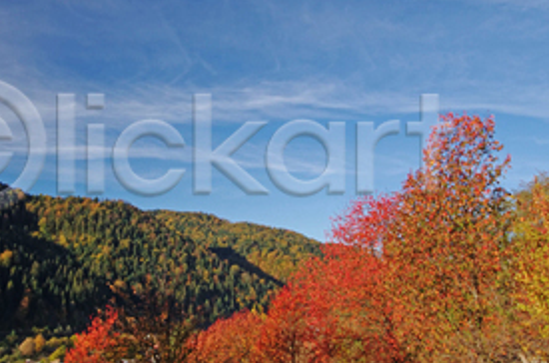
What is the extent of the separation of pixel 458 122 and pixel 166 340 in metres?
15.7

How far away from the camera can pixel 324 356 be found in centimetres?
3230

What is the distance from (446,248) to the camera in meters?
20.0

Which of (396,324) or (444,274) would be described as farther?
(396,324)

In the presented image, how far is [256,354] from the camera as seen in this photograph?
110ft

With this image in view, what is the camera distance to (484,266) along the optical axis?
2016 centimetres

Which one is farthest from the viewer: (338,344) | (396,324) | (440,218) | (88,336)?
(88,336)

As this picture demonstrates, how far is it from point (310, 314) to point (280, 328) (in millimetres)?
2329

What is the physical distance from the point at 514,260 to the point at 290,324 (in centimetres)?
1425

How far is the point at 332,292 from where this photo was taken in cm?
2884

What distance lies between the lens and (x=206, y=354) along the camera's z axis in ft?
104

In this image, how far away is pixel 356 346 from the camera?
28.2 m

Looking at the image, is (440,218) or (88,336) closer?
(440,218)

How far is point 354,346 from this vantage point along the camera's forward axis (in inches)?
1113

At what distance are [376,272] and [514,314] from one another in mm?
5472

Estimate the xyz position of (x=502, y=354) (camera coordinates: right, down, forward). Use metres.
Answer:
(8.37, 6.68, 22.10)

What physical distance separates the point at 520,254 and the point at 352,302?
8.15m

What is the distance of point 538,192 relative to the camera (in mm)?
21591

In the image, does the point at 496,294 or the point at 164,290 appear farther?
the point at 164,290

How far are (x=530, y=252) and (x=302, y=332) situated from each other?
47.4 feet

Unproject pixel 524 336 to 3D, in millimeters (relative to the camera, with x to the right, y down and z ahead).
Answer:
(9084, 5889, 21945)

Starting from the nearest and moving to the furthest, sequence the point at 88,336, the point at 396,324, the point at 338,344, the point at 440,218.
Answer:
1. the point at 440,218
2. the point at 396,324
3. the point at 338,344
4. the point at 88,336

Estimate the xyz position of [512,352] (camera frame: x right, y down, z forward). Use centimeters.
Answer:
(885, 668, 2244)
